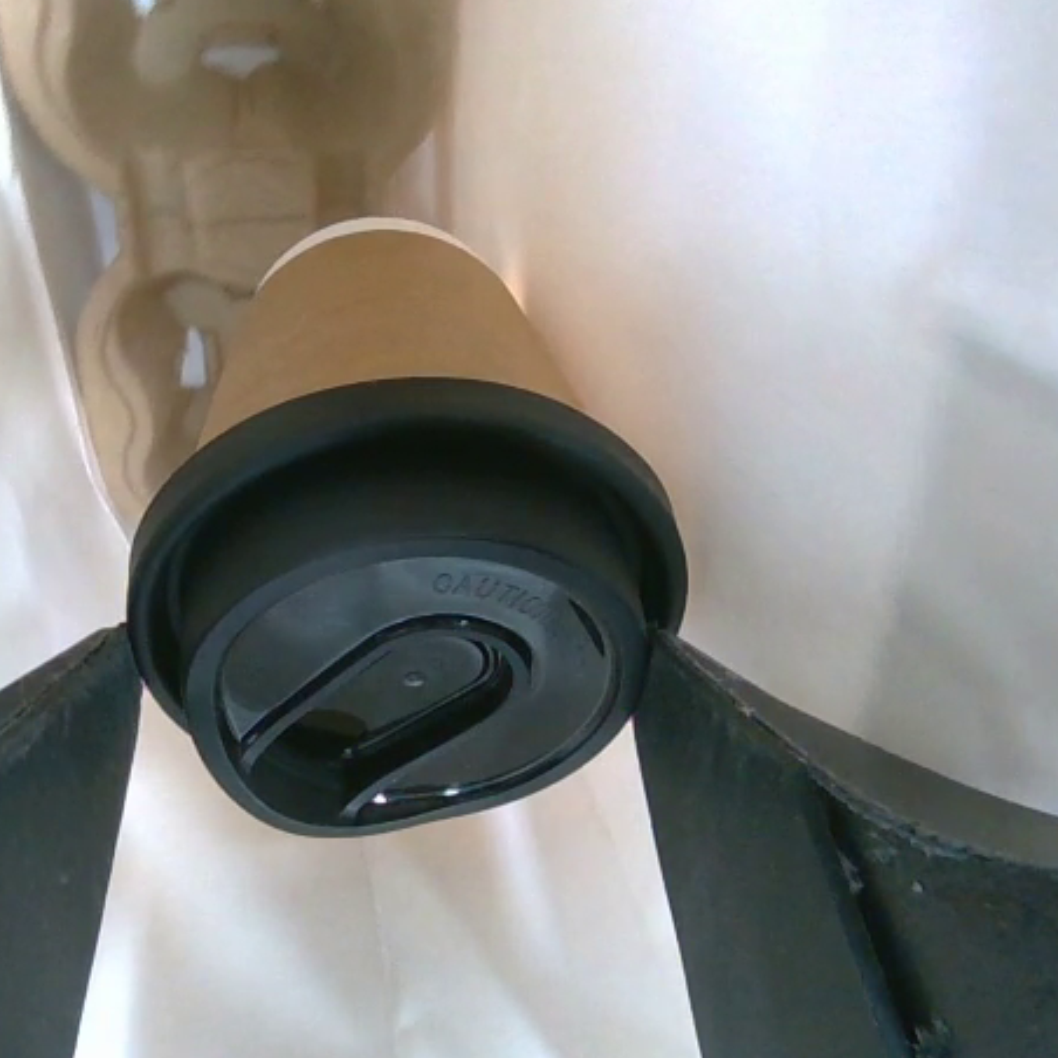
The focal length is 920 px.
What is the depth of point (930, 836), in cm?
6.7
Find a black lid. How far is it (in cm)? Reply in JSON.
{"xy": [406, 579], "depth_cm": 12.1}
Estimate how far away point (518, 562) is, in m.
0.118
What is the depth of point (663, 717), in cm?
13.1
